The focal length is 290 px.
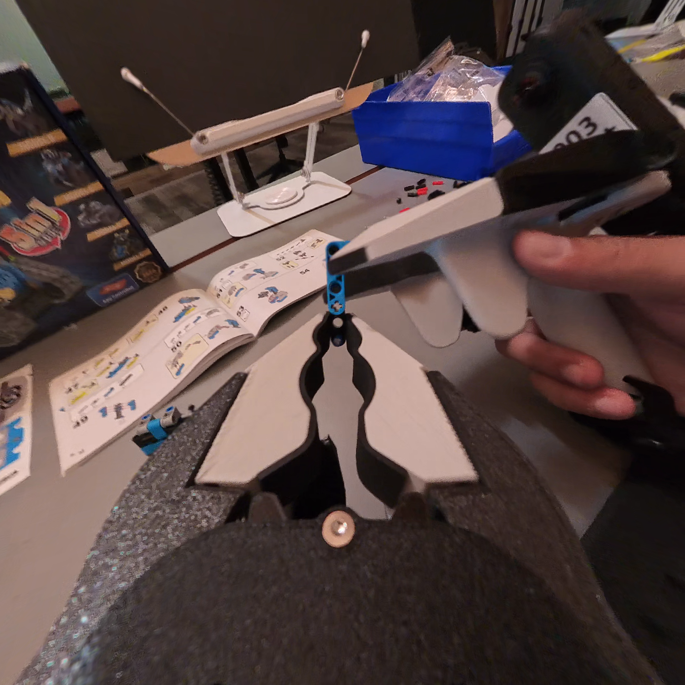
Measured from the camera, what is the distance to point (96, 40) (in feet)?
0.990

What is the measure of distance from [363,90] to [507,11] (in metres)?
4.259

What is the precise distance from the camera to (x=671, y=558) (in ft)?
0.411

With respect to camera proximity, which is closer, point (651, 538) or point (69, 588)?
point (651, 538)

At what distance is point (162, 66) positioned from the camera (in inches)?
12.78

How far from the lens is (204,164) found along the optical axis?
162.6cm

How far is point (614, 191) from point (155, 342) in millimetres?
364

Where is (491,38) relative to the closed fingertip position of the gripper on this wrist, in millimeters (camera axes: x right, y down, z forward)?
(631, -1275, 1067)

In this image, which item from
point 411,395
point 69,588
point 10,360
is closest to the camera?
point 411,395

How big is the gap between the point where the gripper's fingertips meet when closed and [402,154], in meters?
0.491

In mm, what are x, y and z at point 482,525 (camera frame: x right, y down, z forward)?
(27, 36, 56)

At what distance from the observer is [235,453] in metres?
0.068

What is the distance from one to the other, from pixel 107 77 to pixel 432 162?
0.436 metres

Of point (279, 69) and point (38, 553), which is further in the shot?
point (279, 69)

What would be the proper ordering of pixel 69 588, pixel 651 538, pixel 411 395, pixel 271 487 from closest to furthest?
pixel 271 487 < pixel 411 395 < pixel 651 538 < pixel 69 588

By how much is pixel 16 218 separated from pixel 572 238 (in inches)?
18.12

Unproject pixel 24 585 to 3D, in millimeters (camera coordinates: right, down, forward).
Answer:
(-202, 154, 182)

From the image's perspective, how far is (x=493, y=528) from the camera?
0.181 feet

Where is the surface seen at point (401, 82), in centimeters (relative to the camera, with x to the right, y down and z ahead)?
(10.9, -47.6, 52.6)

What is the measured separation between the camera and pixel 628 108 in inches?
5.26

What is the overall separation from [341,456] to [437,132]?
0.485 meters

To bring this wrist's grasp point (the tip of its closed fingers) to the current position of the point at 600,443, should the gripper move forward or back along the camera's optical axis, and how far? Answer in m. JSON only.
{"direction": "forward", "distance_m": 0.025}

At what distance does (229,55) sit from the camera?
0.341m

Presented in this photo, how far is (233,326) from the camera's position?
0.959 feet

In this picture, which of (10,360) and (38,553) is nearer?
(38,553)

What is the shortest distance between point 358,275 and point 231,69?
14.69 inches

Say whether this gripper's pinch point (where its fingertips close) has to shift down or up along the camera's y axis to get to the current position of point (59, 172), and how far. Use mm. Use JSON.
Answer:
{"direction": "up", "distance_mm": 157}
